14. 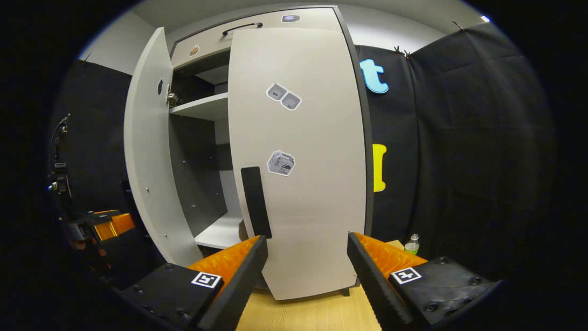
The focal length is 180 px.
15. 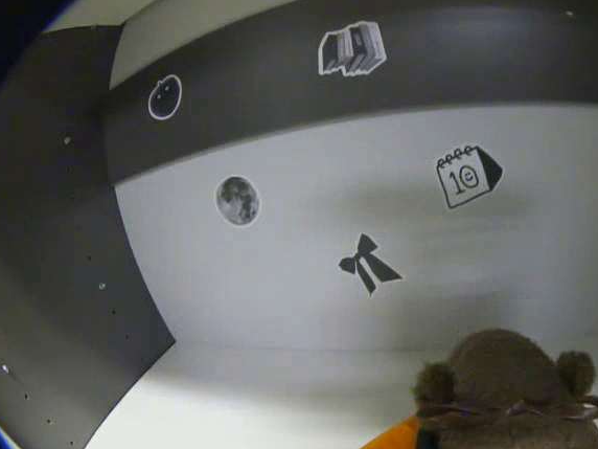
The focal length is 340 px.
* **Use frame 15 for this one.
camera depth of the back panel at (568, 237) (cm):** 17
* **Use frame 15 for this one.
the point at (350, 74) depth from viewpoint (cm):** 21
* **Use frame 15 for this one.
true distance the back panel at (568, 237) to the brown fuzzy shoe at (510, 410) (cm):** 16
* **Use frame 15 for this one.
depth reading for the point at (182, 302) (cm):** 33
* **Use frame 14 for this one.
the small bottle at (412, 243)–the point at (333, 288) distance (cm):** 38
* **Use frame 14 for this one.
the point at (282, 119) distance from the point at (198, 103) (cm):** 25
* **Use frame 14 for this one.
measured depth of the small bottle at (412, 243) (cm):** 50
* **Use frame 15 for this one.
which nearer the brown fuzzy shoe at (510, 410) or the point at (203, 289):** brown fuzzy shoe at (510, 410)
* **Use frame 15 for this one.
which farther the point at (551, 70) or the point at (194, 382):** point at (194, 382)
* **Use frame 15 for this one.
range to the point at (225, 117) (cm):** 25
